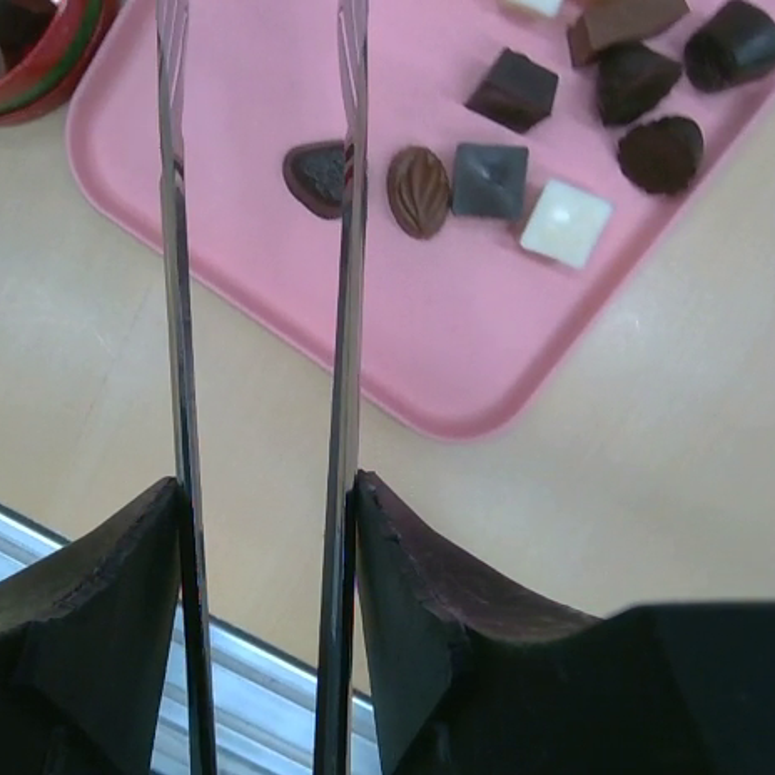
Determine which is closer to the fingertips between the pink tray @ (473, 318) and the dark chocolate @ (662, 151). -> the pink tray
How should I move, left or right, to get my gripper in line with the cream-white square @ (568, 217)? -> right
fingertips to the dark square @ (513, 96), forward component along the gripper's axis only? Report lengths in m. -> approximately 0.153 m
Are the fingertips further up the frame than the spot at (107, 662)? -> yes
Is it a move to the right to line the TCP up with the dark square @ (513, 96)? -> yes
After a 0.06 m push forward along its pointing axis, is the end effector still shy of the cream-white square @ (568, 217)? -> yes
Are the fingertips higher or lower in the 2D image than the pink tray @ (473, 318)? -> lower
